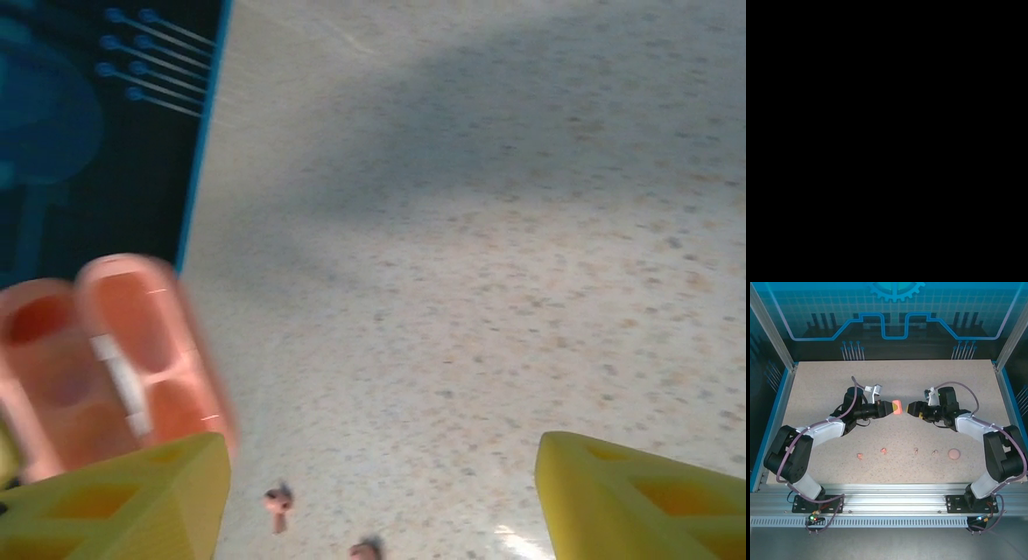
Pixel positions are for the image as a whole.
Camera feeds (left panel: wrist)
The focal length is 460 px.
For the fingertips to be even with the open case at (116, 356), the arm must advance 17 millimetres.
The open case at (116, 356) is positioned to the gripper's left.
